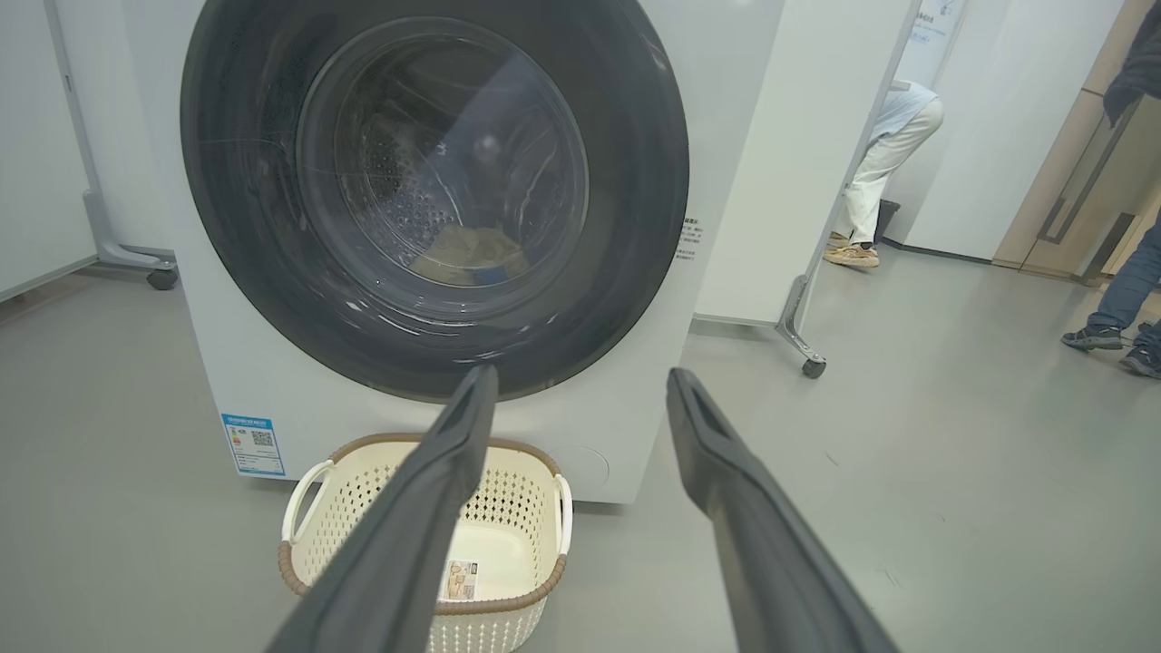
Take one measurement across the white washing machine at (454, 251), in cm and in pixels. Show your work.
Physical size ≈ 55.9 cm
Endpoints: (176, 251), (708, 251)
Size in the image = 708 − 176 = 532 px
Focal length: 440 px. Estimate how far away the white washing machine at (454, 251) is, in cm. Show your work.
Distance = focal length × physical size ÷ size in the image = 440 × 55.9 ÷ 532 = 46.2 cm
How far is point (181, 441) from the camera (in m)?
0.657
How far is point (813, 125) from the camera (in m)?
1.045
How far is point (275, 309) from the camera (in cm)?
44.2
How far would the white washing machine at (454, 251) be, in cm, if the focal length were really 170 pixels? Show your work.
Distance = focal length × physical size ÷ size in the image = 170 × 55.9 ÷ 532 = 17.9 cm
